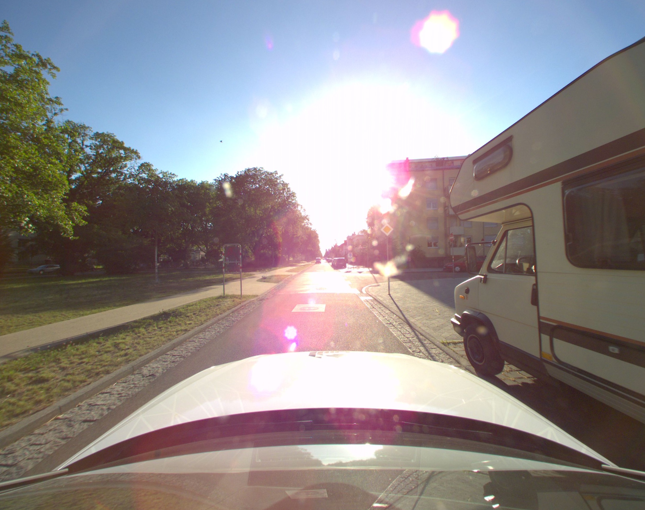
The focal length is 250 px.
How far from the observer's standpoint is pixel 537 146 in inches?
82.9

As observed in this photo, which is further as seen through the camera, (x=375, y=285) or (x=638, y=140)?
(x=375, y=285)

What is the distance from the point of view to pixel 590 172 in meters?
1.69

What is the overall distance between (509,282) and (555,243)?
2.67ft

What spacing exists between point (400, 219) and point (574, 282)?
35650 mm

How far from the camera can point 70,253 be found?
2351 centimetres

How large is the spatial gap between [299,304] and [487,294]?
20.8 feet

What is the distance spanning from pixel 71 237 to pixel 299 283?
20.3 meters

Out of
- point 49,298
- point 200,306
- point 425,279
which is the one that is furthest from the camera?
point 425,279

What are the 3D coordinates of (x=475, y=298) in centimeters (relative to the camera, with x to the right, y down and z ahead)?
(202, 56, 326)

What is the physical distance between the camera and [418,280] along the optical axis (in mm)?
15719

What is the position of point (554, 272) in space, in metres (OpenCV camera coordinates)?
(1.88, 0.14, 2.01)

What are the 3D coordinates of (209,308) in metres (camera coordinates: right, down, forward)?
(-3.65, 1.73, 8.19)

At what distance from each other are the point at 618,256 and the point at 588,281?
24 centimetres

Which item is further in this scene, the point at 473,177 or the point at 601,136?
the point at 473,177

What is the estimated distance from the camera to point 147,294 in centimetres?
1053

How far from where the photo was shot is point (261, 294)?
39.3ft

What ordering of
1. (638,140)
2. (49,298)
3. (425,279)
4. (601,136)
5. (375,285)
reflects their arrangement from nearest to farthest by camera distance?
(638,140)
(601,136)
(49,298)
(375,285)
(425,279)

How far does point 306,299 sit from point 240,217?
20.4 meters

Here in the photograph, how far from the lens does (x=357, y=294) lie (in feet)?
36.6

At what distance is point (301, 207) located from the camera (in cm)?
3432

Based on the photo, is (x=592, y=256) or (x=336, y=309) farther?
(x=336, y=309)

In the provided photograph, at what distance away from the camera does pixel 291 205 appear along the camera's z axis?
1312 inches
